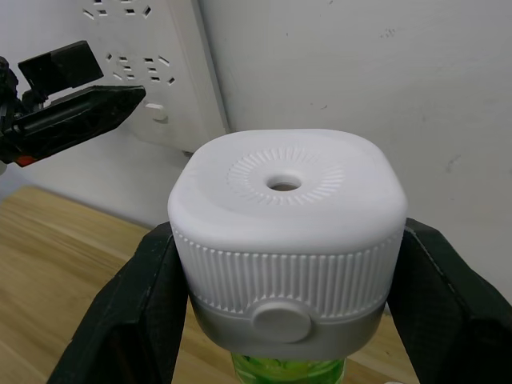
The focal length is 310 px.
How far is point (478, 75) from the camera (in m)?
0.157
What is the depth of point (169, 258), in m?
0.073
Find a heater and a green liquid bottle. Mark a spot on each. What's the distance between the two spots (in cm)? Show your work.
Heater: pixel (284, 232), depth ≈ 6.1 cm
Green liquid bottle: pixel (287, 370), depth ≈ 8.3 cm
Gap across the image ≈ 4.0 cm
Depth gap = 8.3 − 6.1 = 2.2 cm
Distance = √(gap across the image² + depth gap²) = √(4.0² + 2.2²) = 4.6 cm
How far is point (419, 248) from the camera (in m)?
0.072
